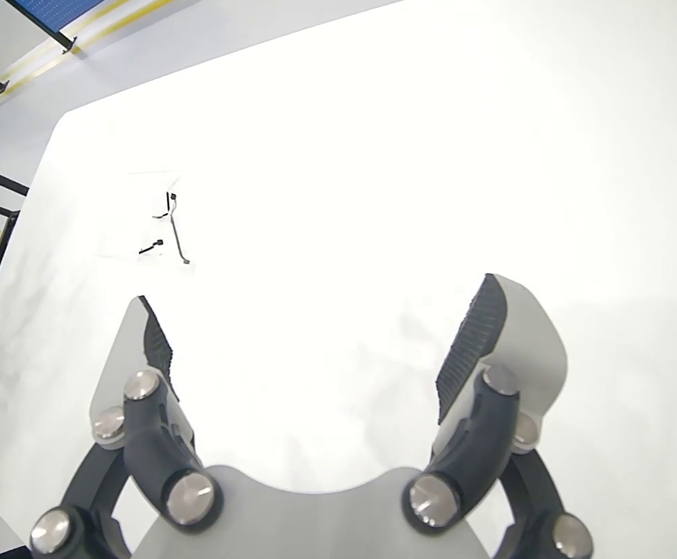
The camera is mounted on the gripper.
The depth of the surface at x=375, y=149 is 10.5 in.
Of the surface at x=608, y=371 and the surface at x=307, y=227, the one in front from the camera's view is the surface at x=608, y=371.
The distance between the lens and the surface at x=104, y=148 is 17.4 in.
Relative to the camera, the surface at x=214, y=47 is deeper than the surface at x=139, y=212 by 43.6 in.
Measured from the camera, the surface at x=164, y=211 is 13.9 in away.
